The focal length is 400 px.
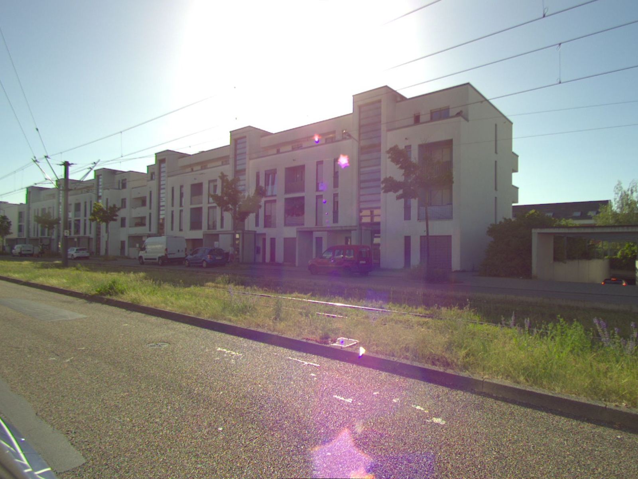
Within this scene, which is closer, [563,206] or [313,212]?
[313,212]

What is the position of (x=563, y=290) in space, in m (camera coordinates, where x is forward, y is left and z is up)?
(15.51, -9.63, -1.96)

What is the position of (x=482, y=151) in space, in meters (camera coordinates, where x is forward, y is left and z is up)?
(28.65, -11.88, 6.19)

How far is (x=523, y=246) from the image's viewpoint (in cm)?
2126

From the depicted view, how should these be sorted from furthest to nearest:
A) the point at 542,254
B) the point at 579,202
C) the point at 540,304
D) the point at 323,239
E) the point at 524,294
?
the point at 579,202 > the point at 323,239 > the point at 542,254 > the point at 524,294 > the point at 540,304

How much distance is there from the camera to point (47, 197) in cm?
7986

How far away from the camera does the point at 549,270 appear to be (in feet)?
69.6

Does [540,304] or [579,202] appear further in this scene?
[579,202]

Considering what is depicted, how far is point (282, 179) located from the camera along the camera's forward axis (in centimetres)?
3605

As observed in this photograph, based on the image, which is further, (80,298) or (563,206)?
(563,206)

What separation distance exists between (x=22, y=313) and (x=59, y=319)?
4.74 ft

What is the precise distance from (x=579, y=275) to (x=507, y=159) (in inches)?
456

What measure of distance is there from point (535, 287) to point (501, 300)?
620 cm

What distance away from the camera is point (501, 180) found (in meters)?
32.1

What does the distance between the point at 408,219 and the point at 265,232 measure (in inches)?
583

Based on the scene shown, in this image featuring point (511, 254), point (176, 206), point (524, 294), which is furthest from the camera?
point (176, 206)

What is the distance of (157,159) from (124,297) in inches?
1778

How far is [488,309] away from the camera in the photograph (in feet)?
30.3

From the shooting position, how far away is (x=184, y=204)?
4666 cm

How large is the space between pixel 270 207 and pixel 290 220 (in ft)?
9.62

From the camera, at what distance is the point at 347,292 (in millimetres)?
13614

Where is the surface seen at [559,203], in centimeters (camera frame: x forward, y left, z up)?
(6726, -4114, 602)

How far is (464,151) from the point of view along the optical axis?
85.3 feet
